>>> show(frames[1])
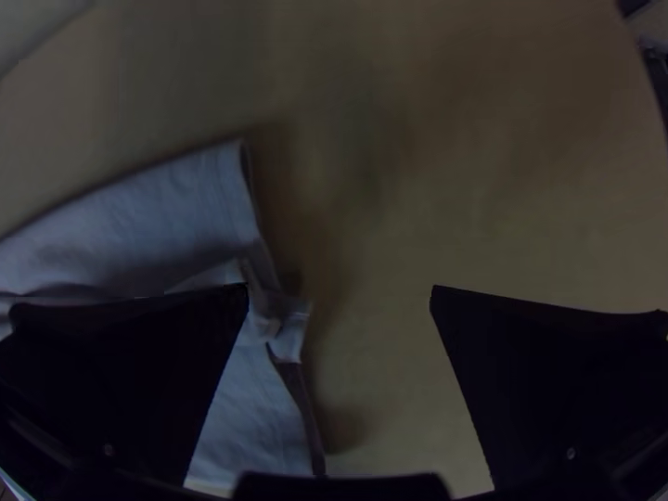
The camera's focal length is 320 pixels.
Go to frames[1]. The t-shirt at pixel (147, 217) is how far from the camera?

0.150 m

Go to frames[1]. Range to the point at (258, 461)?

0.170 m

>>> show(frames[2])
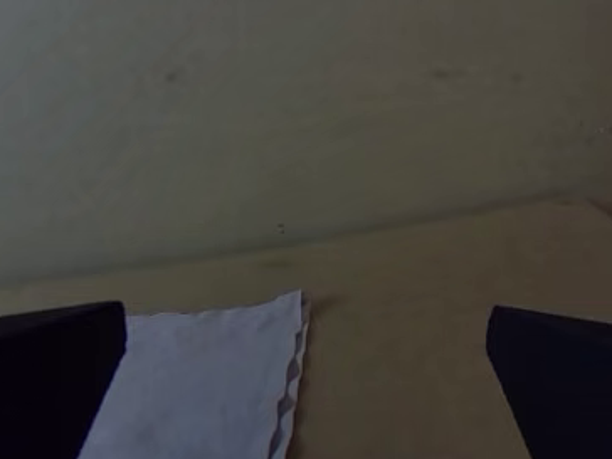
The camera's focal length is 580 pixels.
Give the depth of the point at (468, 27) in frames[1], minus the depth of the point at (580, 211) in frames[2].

-0.369 m

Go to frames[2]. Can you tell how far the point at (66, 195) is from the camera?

0.578 m

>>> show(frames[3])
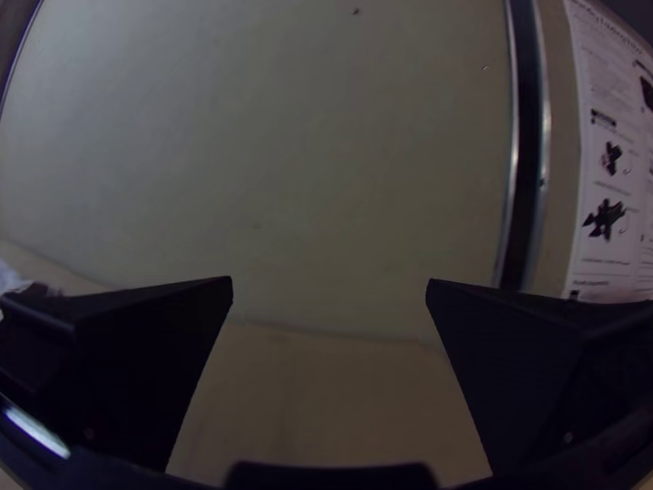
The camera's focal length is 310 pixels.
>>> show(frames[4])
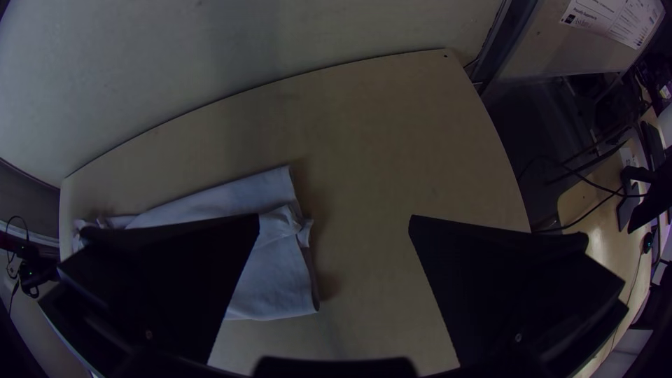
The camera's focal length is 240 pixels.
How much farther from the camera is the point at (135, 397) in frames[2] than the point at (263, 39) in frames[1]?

0.211 m

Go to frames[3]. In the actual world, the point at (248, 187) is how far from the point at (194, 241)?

0.154 m

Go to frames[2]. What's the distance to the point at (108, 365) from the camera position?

0.098 m

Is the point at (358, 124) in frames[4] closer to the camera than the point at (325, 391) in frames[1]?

Nope

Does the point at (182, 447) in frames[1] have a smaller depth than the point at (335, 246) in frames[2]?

Yep

